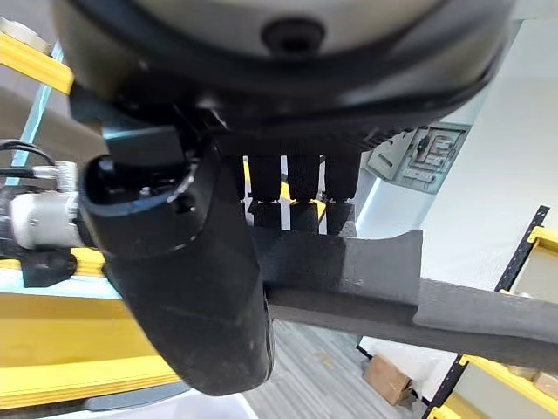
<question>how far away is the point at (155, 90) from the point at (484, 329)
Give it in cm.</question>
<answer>Approximately 12.9 cm.</answer>
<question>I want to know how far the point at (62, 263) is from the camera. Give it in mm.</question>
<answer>That's 252 mm.</answer>
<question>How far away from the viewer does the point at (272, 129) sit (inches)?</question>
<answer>That's 2.2 in.</answer>
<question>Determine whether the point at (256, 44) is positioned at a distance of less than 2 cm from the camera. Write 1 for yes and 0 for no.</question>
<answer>0</answer>
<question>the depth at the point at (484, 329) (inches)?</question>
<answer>Estimated at 3.9 in.</answer>
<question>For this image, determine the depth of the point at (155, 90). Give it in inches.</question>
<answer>Looks like 1.9 in.</answer>
